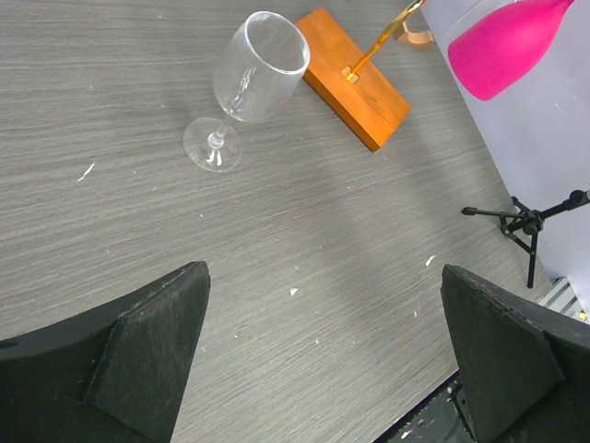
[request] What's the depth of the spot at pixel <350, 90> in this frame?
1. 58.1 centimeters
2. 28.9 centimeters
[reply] 1
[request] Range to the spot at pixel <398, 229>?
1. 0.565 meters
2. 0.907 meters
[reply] 1
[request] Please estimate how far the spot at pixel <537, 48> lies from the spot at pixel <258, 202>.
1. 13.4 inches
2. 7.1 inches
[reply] 1
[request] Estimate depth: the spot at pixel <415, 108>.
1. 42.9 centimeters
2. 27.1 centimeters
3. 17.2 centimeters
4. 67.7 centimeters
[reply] 4
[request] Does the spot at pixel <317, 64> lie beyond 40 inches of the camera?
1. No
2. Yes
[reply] 1
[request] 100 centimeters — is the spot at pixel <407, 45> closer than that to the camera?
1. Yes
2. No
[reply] 1
